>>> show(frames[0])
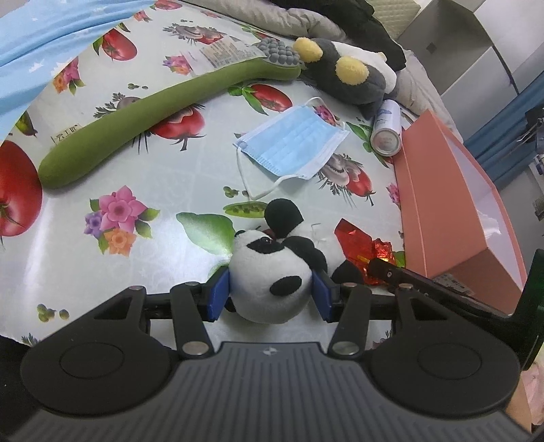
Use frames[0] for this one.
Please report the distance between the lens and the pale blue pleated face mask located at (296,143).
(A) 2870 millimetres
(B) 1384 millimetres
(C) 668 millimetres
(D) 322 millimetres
D
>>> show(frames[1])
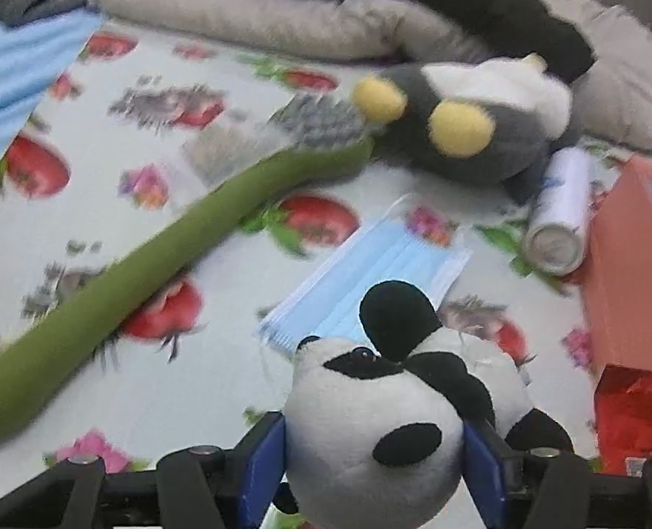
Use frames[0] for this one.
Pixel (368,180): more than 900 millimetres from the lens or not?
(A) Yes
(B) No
B
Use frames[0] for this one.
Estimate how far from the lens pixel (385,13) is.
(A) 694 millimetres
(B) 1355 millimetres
B
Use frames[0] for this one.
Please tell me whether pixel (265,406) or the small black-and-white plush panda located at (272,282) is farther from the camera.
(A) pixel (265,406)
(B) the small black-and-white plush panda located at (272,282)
B
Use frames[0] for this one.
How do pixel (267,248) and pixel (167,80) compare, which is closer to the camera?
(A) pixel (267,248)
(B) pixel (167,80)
A
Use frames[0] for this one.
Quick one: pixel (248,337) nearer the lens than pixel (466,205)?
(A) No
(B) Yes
B
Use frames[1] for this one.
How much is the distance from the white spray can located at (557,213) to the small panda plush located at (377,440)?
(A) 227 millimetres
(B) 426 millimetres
B
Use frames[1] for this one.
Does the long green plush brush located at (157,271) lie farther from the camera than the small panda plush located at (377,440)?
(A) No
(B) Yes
B
